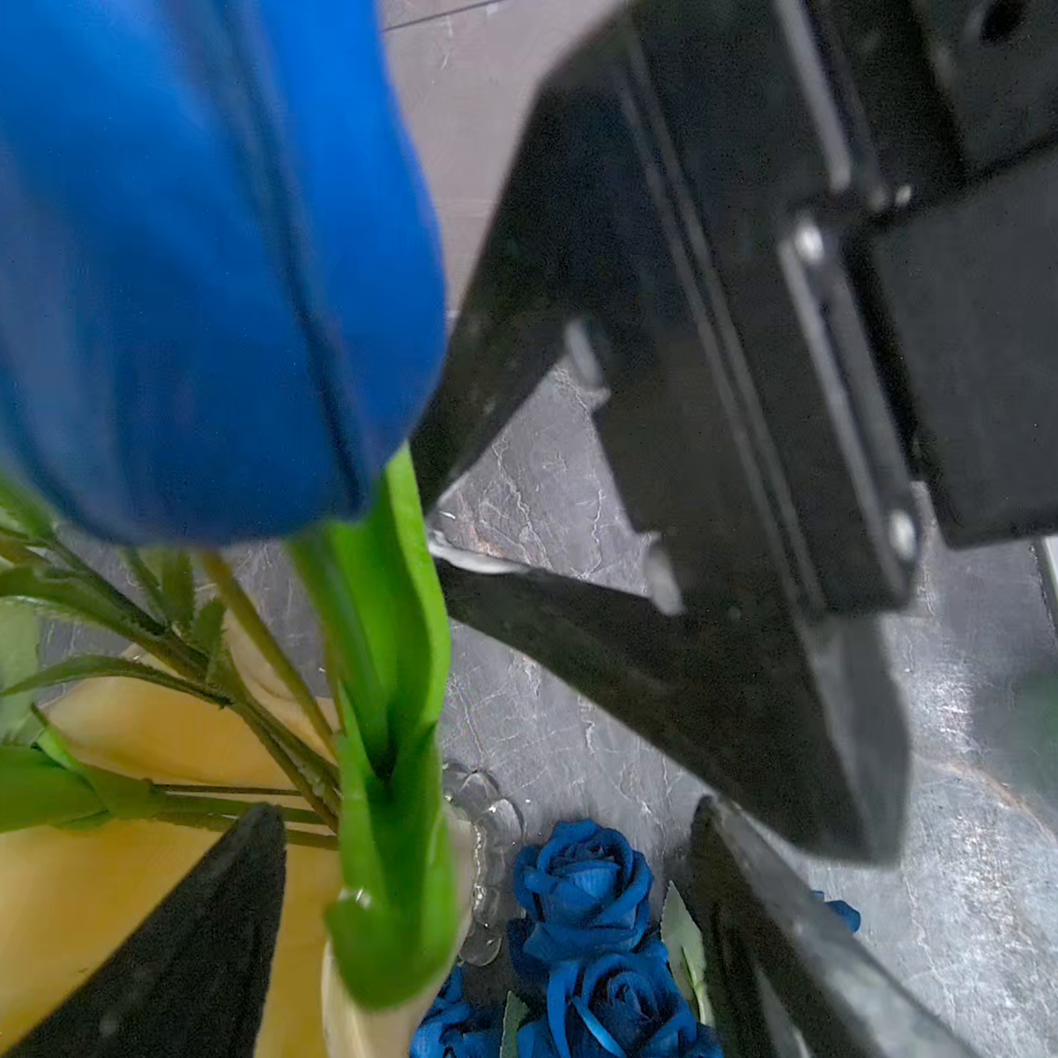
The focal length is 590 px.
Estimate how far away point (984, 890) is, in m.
0.265
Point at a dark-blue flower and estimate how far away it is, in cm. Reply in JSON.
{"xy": [582, 879], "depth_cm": 26.9}
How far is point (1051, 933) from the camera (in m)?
0.254
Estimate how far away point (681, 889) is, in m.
0.280
